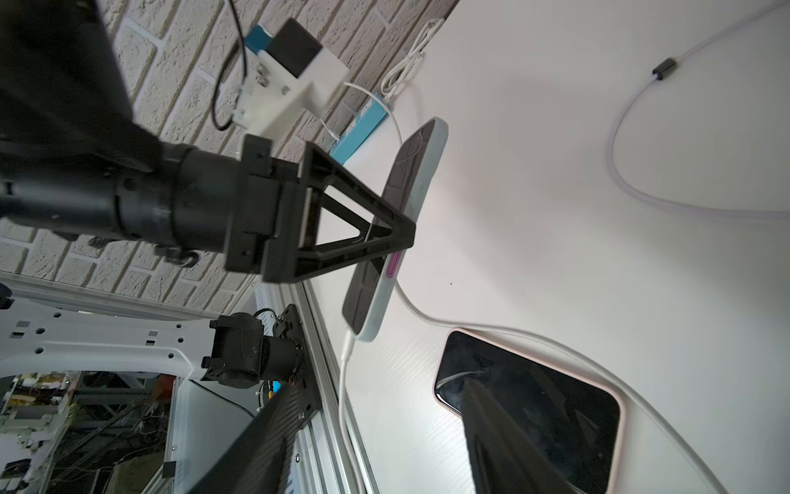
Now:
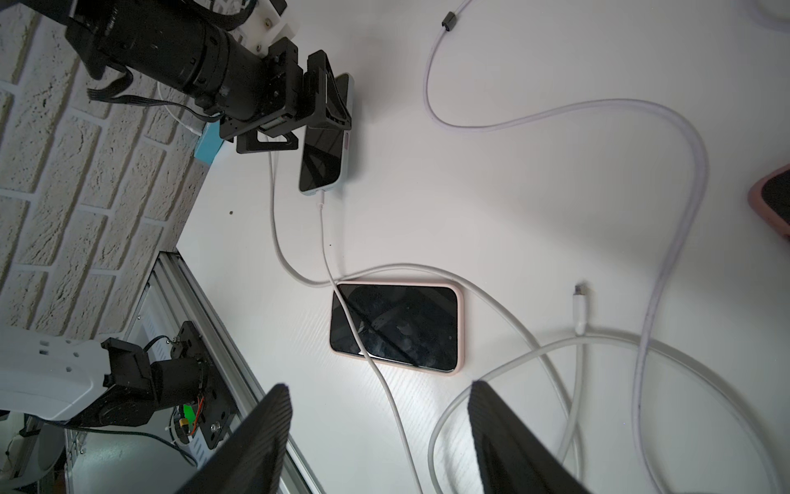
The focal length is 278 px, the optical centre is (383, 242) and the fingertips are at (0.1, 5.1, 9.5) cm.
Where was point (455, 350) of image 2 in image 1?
[605, 475]
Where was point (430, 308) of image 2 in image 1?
[574, 405]
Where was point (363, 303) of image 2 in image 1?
[483, 362]
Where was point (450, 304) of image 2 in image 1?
[605, 412]
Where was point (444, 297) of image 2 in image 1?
[598, 401]
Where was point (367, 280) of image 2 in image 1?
[491, 339]
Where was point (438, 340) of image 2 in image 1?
[582, 451]
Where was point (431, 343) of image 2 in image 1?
[570, 450]
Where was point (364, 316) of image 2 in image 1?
[481, 377]
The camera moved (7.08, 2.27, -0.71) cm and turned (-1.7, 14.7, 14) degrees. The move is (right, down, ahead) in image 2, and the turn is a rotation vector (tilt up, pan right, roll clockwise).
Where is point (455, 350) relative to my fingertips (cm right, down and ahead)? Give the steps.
In image 1: (605, 475)
Lens distortion: small
Without the rotation = (605, 475) rotated by (1.7, -14.7, -14) degrees = (541, 384)
Disparity in x = 541 - 455 = 86 px
Pixels from centre = 541 - 383 = 158 px
Depth = (focal length * move right - pixels from centre * move ahead) / disparity = (278 * 7.08 - 158 * (-0.71)) / 86 = (1968.24 - (-112.18)) / 86 = 2080.42 / 86 = 24.2 cm
Right of the camera: about 6.3 cm
Down from the camera: about 8.8 cm
From the fingertips = (right, down, depth) - fingertips = (6.3, 8.8, 24.2) - (0.1, 5.1, 9.5) = (6.2, 3.7, 14.7) cm
Would closing now pinch that exact spot? no
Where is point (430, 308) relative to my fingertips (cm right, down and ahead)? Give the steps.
In image 1: (574, 405)
Lens distortion: small
Without the rotation = (574, 405) rotated by (1.7, -14.7, -14) degrees = (508, 338)
Disparity in x = 508 - 430 = 78 px
Pixels from centre = 508 - 383 = 125 px
Depth = (focal length * move right - pixels from centre * move ahead) / disparity = (278 * 7.08 - 125 * (-0.71)) / 78 = (1968.24 - (-88.75)) / 78 = 2056.99 / 78 = 26.4 cm
Right of the camera: about 4.5 cm
Down from the camera: about 5.8 cm
From the fingertips = (right, down, depth) - fingertips = (4.5, 5.8, 26.4) - (0.1, 5.1, 9.5) = (4.4, 0.7, 16.9) cm
Would closing now pinch that exact spot? no
